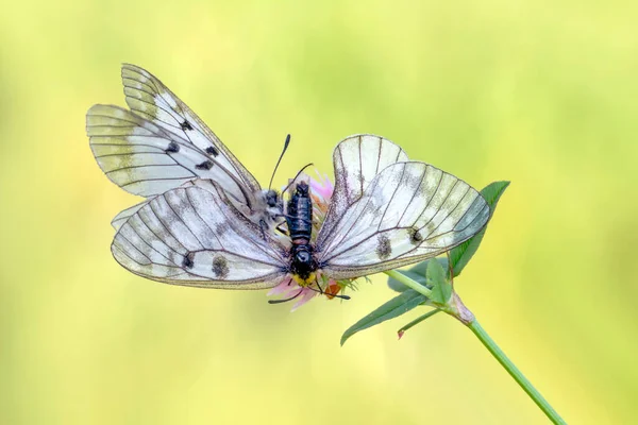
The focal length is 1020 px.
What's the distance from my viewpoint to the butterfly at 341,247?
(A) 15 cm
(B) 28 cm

A

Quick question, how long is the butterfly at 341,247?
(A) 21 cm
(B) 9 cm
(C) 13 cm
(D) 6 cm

D

